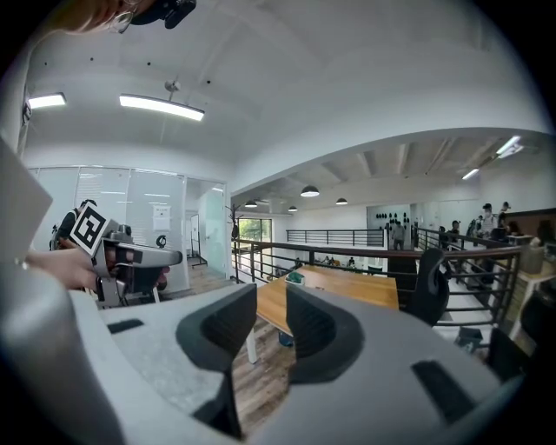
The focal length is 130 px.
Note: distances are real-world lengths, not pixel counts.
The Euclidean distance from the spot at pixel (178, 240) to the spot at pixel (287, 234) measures 7.15 metres.
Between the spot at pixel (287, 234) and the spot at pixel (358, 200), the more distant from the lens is the spot at pixel (287, 234).
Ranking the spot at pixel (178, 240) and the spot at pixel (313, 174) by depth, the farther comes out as the spot at pixel (313, 174).
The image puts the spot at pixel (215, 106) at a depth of 1.89 metres.
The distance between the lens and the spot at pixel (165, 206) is 2.06 metres.
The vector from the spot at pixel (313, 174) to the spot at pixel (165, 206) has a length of 5.22 metres.
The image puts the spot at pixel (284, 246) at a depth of 2.07 metres.
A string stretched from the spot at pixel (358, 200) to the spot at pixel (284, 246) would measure 5.66 metres.
